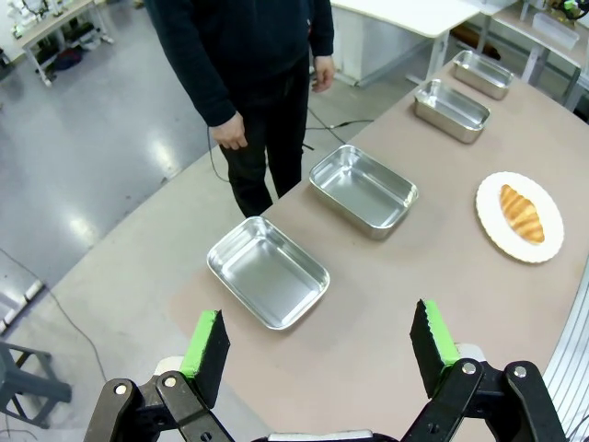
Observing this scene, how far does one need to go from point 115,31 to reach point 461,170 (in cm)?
447.2

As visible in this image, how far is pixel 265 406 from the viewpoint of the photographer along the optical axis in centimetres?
45.1

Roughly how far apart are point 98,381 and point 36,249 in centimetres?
100.4

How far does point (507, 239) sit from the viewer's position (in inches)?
21.96

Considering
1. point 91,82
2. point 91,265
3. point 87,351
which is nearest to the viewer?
point 87,351

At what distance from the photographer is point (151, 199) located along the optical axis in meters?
1.802

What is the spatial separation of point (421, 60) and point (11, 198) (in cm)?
344.3

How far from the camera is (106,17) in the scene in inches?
133.09

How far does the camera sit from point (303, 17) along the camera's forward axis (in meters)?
0.705

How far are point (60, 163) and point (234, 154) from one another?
1853mm

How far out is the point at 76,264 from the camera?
1.595 m

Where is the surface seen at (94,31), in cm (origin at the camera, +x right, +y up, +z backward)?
(-255.7, 247.7, -319.9)

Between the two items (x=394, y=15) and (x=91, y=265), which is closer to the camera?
(x=394, y=15)

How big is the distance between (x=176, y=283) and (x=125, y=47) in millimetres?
2970

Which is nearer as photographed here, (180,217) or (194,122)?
(180,217)

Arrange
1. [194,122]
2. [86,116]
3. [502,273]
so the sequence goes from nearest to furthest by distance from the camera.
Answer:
1. [502,273]
2. [194,122]
3. [86,116]

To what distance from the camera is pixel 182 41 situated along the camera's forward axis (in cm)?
55.2

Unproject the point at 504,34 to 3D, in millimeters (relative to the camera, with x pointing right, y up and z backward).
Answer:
(2253, 2050, -2646)

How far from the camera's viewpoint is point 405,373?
0.464 m

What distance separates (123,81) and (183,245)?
195.8 centimetres

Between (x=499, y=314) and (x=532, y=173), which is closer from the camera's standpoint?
(x=499, y=314)

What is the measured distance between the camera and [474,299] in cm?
51.6

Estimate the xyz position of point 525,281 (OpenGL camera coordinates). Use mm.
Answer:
(437, -105, -522)
